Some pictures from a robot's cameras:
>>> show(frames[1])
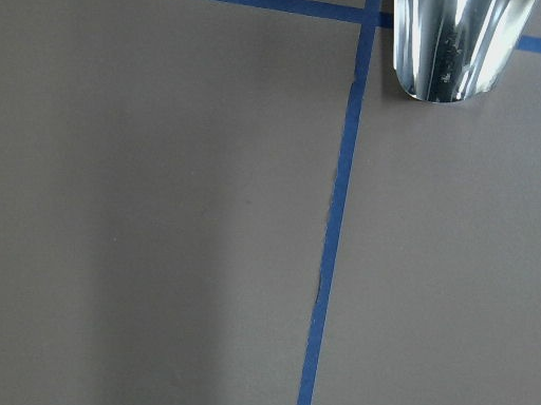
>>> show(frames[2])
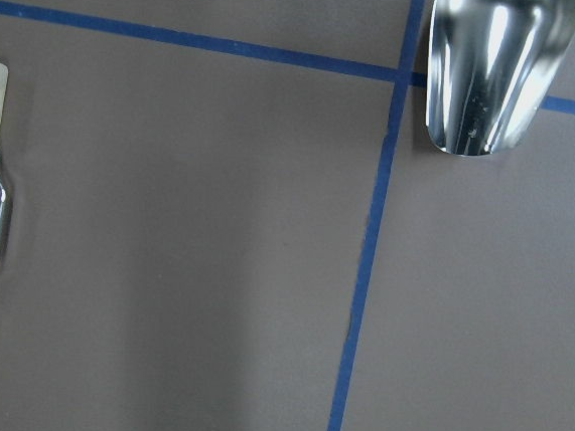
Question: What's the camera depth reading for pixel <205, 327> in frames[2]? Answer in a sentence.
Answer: Pixel <205, 327> in frames[2] is at a depth of 0.361 m.

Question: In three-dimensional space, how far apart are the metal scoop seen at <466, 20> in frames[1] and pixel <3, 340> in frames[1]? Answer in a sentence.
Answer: In the real scene, the metal scoop seen at <466, 20> in frames[1] and pixel <3, 340> in frames[1] are separated by 0.397 m, point to point.

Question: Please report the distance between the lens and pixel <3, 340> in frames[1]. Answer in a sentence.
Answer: The distance between the lens and pixel <3, 340> in frames[1] is 0.364 m.

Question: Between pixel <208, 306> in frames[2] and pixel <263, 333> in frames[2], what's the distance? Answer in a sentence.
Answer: Pixel <263, 333> in frames[2] lies at a distance from pixel <208, 306> in frames[2] of about 0.048 m.

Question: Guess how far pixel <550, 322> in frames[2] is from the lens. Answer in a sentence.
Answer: The camera is separated from pixel <550, 322> in frames[2] by 0.359 m.

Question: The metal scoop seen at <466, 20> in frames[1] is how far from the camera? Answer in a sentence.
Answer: The metal scoop seen at <466, 20> in frames[1] has a depth from the camera of 0.317 m.

